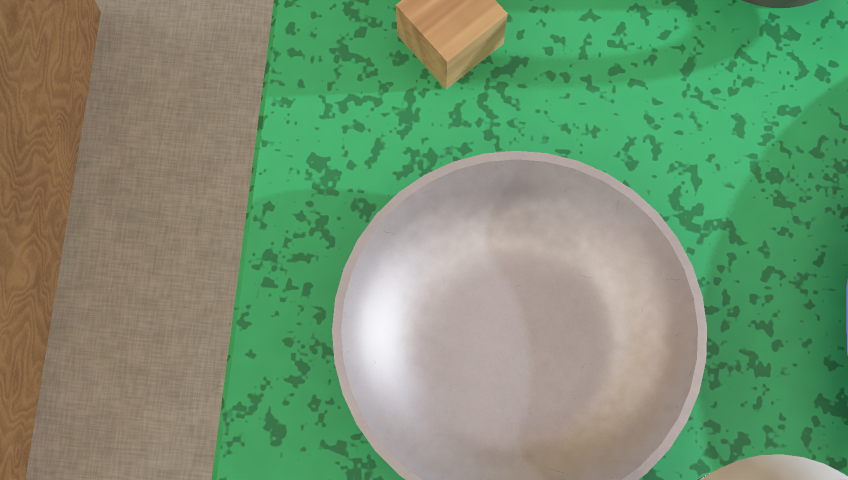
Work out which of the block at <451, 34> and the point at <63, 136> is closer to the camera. the block at <451, 34>
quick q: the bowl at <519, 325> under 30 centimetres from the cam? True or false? false
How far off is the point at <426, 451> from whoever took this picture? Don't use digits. forty-eight centimetres
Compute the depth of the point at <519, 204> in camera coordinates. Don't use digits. fifty-one centimetres
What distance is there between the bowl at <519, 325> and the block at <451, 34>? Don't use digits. ten centimetres
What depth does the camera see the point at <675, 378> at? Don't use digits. forty-nine centimetres
